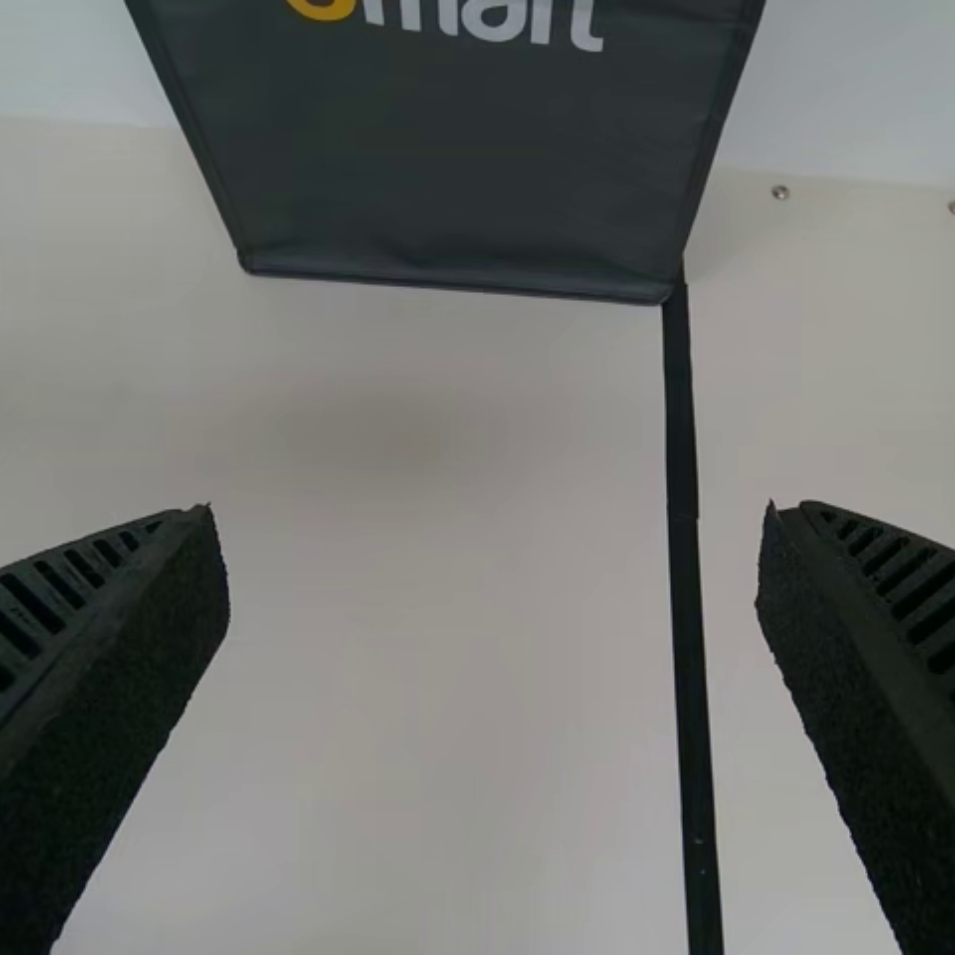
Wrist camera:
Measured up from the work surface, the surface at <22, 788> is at 36 centimeters.
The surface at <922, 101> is 7 centimeters above the work surface.
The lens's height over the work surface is 43 centimeters.
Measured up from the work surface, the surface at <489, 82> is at 16 centimeters.
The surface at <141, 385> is 0 centimeters above the work surface.
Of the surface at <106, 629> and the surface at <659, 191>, the surface at <659, 191> is lower.
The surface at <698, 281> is 0 centimeters above the work surface.
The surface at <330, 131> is 12 centimeters above the work surface.
